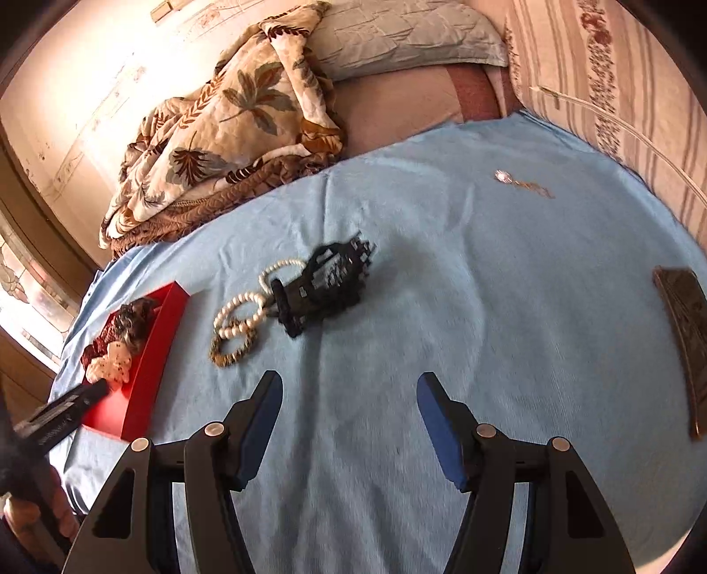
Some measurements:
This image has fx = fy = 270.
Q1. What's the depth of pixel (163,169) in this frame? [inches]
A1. In this image, the depth of pixel (163,169) is roughly 17 inches.

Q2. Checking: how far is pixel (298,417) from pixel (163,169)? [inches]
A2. From pixel (298,417) to pixel (163,169) it is 23 inches.

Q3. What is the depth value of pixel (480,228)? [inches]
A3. From the viewpoint of this photo, pixel (480,228) is 9 inches away.

